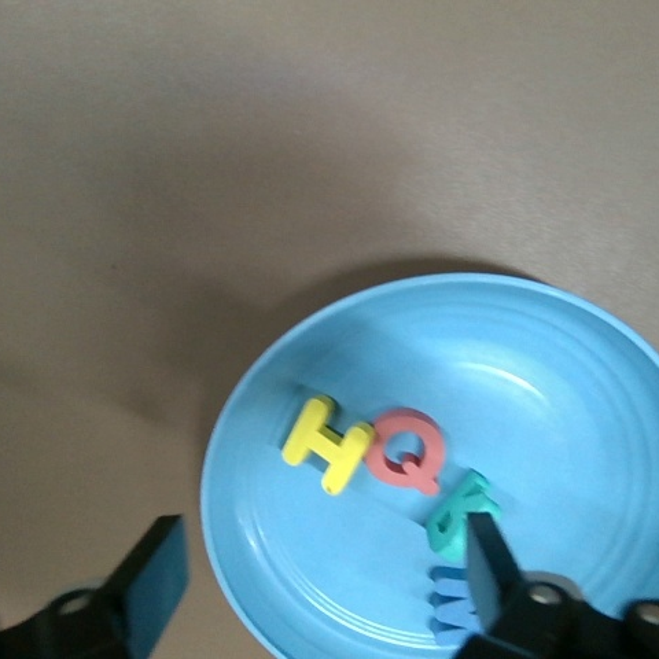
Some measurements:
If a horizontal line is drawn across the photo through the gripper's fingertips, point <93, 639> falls below it.
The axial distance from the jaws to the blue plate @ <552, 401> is 52 millimeters.
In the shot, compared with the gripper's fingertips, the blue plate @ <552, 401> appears higher.
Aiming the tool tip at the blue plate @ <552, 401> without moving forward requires 88 millimeters right and 26 millimeters up.
